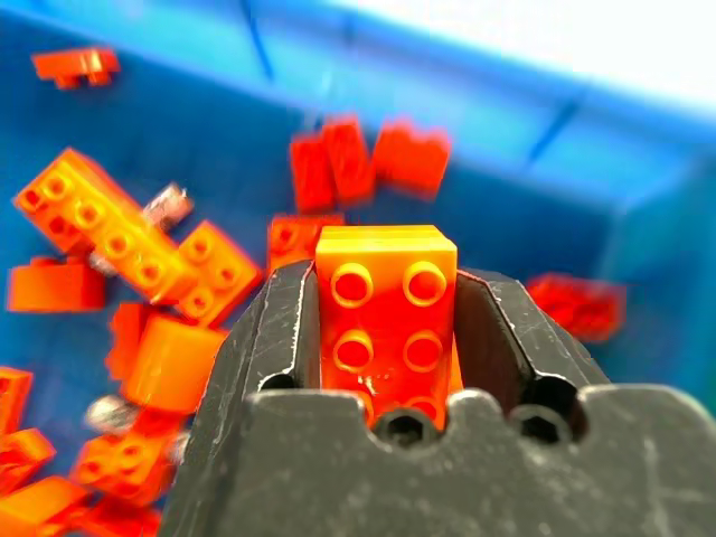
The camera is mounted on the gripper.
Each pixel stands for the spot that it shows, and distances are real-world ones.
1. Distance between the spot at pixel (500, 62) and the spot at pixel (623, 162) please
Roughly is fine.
59 mm
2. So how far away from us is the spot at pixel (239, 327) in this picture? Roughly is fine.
74 mm
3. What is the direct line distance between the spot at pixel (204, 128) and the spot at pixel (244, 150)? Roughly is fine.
22 mm
